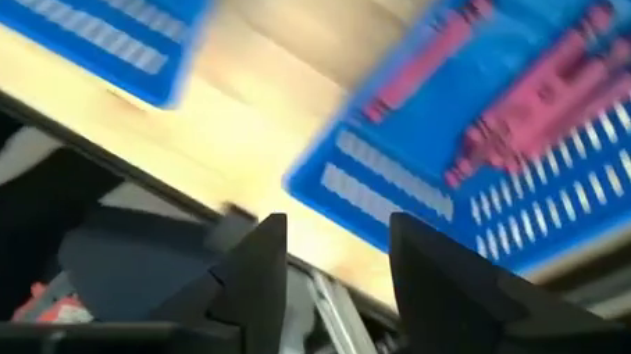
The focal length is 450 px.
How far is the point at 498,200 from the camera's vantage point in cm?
23.5

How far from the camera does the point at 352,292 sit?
1.194 ft

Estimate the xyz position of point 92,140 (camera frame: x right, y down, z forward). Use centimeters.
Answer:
(-15.9, -2.6, 31.2)

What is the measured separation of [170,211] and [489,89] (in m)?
0.242

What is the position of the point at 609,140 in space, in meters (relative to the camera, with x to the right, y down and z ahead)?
(0.123, -0.015, 0.191)

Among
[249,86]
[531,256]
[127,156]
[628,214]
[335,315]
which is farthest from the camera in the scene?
[335,315]

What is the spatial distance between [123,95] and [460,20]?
0.202m

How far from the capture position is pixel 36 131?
312mm

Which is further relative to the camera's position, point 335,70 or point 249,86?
point 249,86

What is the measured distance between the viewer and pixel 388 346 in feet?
1.157

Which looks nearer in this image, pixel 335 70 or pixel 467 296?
pixel 467 296

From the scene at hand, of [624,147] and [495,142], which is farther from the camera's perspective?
[495,142]

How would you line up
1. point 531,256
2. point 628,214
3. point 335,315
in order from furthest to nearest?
1. point 335,315
2. point 531,256
3. point 628,214

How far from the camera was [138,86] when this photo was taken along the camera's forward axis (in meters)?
0.187

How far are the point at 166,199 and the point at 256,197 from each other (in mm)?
74

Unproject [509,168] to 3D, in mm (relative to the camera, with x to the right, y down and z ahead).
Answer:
(98, -5, 230)

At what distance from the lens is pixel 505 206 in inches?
9.09

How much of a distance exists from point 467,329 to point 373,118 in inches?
6.93

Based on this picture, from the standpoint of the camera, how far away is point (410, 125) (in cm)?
23.7

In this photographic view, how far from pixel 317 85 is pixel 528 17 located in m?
0.102

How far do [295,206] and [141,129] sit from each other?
0.376ft

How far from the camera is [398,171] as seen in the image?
9.76 inches

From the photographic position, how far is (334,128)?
0.193m
